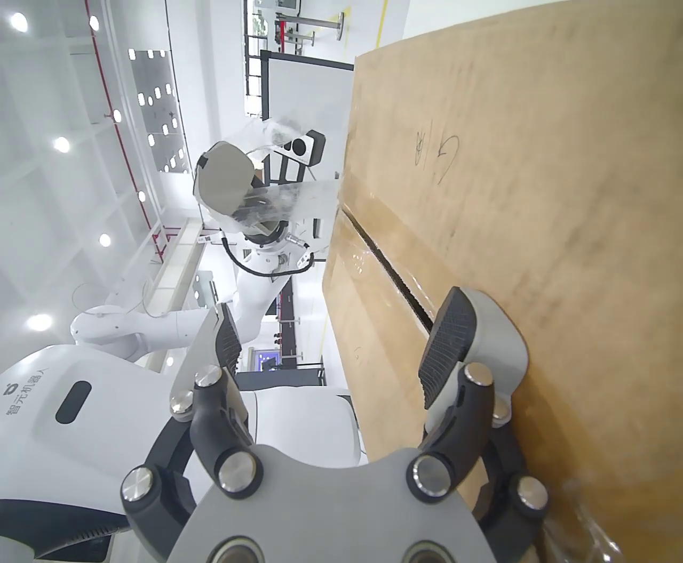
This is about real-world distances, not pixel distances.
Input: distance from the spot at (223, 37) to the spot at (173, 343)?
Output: roughly 559.3 cm
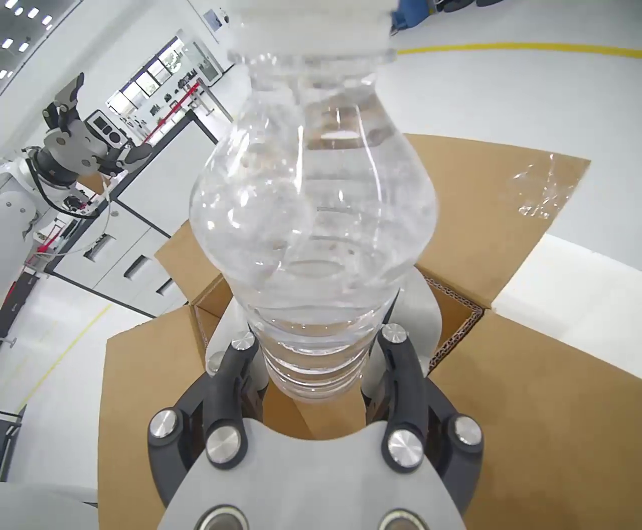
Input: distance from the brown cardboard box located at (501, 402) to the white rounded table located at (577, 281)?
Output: roughly 25.8 cm
